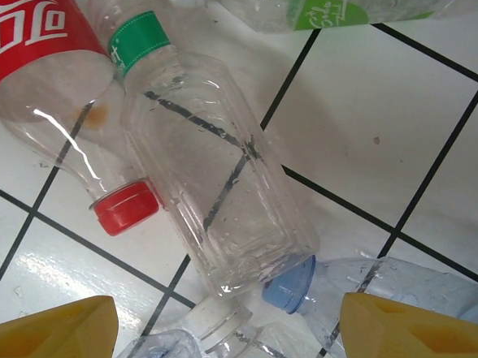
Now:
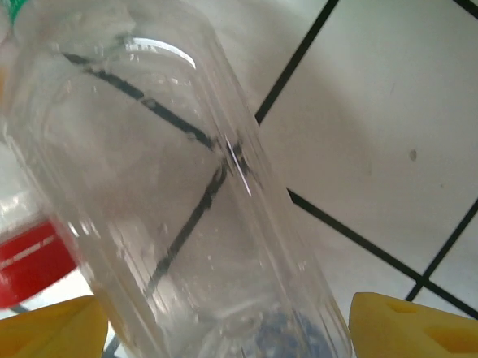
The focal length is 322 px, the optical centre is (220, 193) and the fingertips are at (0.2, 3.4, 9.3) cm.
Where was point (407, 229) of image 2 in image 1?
[379, 193]
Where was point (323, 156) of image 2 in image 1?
[311, 143]
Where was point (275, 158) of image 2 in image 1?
[277, 146]
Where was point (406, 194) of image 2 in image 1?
[374, 168]
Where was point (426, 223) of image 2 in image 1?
[393, 188]
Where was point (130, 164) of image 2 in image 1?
[184, 157]
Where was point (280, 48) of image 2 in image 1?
[276, 76]
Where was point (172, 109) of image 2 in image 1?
[208, 121]
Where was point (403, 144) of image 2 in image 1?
[369, 133]
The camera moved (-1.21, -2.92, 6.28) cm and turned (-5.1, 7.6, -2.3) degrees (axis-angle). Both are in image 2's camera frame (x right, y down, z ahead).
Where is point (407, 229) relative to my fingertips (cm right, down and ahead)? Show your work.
In image 1: (379, 193)
Lens distortion: small
With the camera's turn undone = (379, 193) rotated by (5.1, -7.6, 2.3) degrees = (330, 170)
Parallax in x = 330 - 407 = -77 px
Pixels from centre = 330 - 220 = 110 px
Depth = (focal length * move right - pixels from centre * move ahead) / parallax = (322 * (-1.21) - 110 * 6.28) / (-77) = (-389.62 - 690.8) / (-77) = -1080.42 / (-77) = 14.0 cm
Right of the camera = (x - centre x) * depth / focal length = (407 - 220) * 14.0 / 322 = 8.1 cm
Down from the camera = (y - centre y) * depth / focal length = (229 - 193) * 14.0 / 322 = 1.6 cm
From the fingertips = (right, down, depth) - fingertips = (8.1, 1.6, 14.0) - (0.2, 3.4, 9.3) = (7.9, -1.8, 4.7) cm
Between the fingers? no
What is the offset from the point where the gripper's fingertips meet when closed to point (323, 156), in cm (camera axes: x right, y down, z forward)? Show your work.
In image 1: (311, 143)
Lens distortion: small
With the camera's turn undone = (311, 143) rotated by (5.1, -7.6, 2.3) degrees = (270, 118)
Parallax in x = 270 - 323 = -53 px
Pixels from centre = 270 - 220 = 50 px
Depth = (focal length * move right - pixels from centre * move ahead) / parallax = (322 * (-1.21) - 50 * 6.28) / (-53) = (-389.62 - 314) / (-53) = -703.62 / (-53) = 13.3 cm
Right of the camera = (x - centre x) * depth / focal length = (323 - 220) * 13.3 / 322 = 4.3 cm
Down from the camera = (y - centre y) * depth / focal length = (156 - 193) * 13.3 / 322 = -1.5 cm
From the fingertips = (right, down, depth) - fingertips = (4.3, -1.5, 13.3) - (0.2, 3.4, 9.3) = (4.1, -4.9, 4.0) cm
Between the fingers? no
